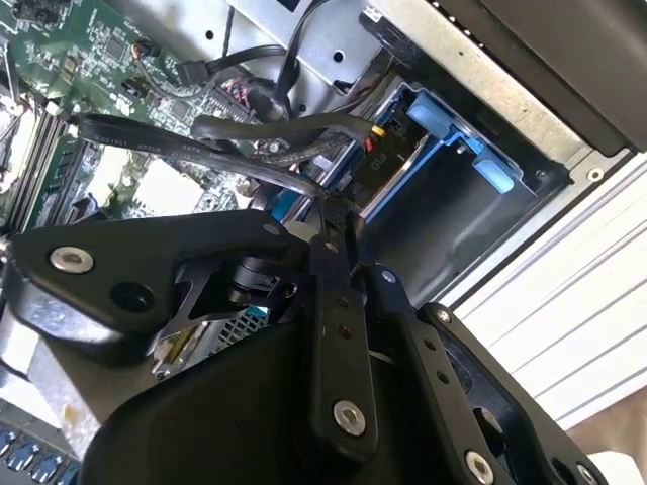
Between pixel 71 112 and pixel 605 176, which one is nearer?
pixel 605 176

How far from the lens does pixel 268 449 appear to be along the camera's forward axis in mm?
61

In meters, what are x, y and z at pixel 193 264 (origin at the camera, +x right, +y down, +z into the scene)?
(-0.028, 0.005, 0.088)

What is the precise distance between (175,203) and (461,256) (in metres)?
0.23

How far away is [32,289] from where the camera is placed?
2.44 inches

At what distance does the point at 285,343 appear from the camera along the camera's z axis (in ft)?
0.27

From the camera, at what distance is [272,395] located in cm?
7.1

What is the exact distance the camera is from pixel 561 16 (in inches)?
4.51

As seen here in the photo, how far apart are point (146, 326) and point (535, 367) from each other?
15.84 inches

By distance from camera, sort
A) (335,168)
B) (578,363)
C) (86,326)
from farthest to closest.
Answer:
(578,363)
(335,168)
(86,326)

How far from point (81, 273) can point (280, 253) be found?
0.05m

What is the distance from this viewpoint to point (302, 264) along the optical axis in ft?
0.36

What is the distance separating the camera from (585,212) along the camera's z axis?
1.002ft

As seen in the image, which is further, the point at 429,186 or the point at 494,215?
the point at 429,186

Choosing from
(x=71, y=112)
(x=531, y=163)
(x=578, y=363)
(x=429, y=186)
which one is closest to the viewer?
(x=531, y=163)

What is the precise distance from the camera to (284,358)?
7.9 cm

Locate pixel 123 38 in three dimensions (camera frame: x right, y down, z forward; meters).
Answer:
(-0.140, -0.143, 0.279)

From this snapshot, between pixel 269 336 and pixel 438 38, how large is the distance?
0.337 feet

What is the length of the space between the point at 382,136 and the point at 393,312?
7.2cm

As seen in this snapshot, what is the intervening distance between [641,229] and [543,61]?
260 mm

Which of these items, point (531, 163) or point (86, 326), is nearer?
point (86, 326)

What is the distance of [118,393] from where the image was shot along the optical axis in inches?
2.52

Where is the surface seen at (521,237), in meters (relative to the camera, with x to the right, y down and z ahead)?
(0.074, -0.001, 0.149)
